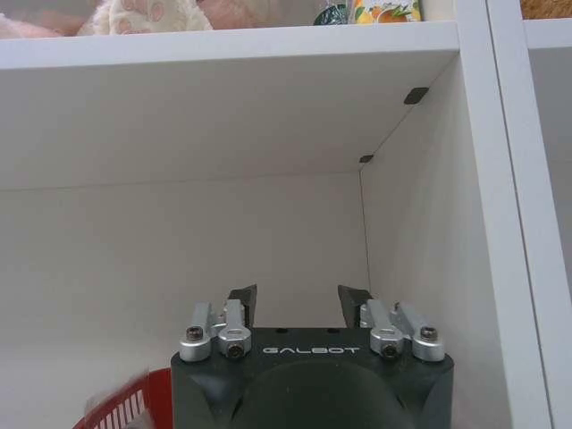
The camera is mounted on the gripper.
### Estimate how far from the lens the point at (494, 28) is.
I'd estimate 19.2 cm.

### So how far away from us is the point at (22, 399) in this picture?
Around 38.1 cm.

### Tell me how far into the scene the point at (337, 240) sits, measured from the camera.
The camera is 41.2 cm from the point at (337, 240).

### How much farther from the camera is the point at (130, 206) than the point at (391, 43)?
My estimate is 22.4 cm.

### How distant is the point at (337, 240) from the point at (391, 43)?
Just about 25.4 cm.

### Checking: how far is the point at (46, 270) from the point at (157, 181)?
My estimate is 16.4 cm.

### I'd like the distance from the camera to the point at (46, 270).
Depth: 40.1 cm.

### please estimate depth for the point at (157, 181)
Estimated at 41.1 cm.

